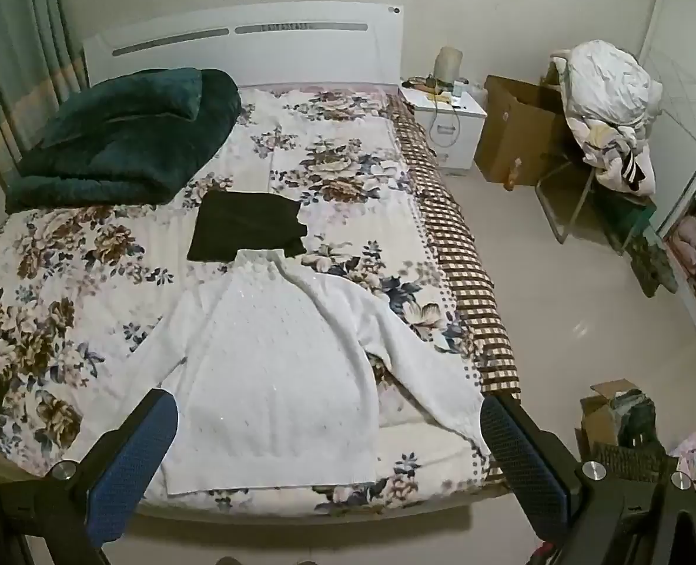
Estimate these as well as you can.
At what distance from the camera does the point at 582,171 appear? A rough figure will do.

Roughly 1.6m

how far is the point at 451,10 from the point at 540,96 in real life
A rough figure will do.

Roughly 0.8m

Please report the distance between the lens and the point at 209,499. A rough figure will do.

Roughly 0.7m

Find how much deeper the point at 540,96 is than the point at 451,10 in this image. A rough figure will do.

Roughly 0.4m

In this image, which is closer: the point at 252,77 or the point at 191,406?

The point at 191,406

